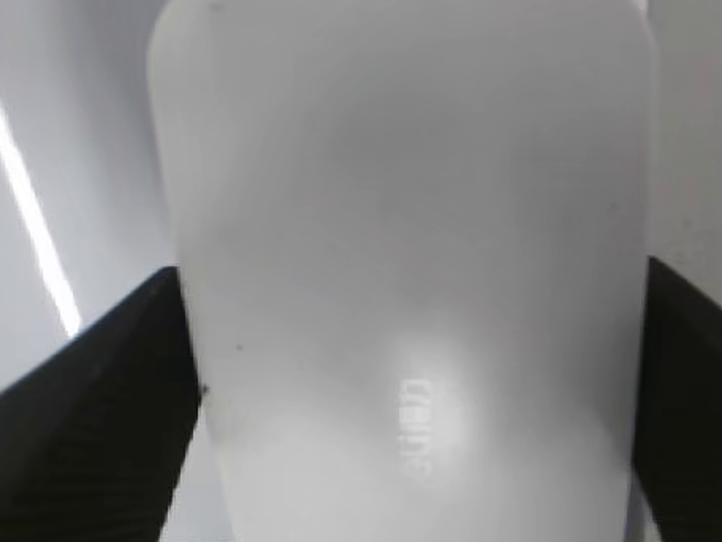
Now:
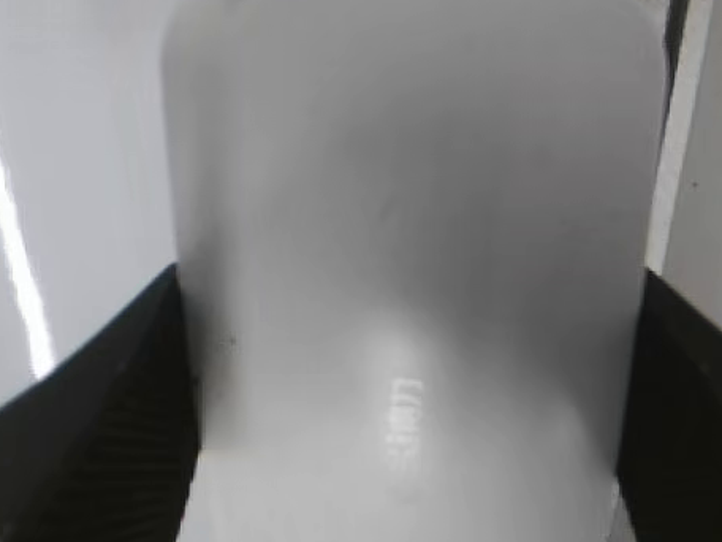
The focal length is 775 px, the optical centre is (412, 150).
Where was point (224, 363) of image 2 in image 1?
moved
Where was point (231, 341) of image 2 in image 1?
moved
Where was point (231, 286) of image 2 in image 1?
moved
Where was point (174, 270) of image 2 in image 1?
on the gripper
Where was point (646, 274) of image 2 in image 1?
on the gripper
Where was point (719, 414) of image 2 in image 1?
on the gripper
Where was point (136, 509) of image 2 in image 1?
on the gripper
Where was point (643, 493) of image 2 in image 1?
on the gripper
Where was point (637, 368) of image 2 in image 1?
on the gripper
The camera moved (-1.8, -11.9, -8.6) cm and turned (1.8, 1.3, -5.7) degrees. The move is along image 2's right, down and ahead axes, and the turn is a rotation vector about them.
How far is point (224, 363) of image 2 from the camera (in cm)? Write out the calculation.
Match in image 1: it moved, so can't triangulate
Depth by eye: about 11.1 cm
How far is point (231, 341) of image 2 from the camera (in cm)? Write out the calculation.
Match in image 1: it moved, so can't triangulate
Depth by eye: about 10.9 cm
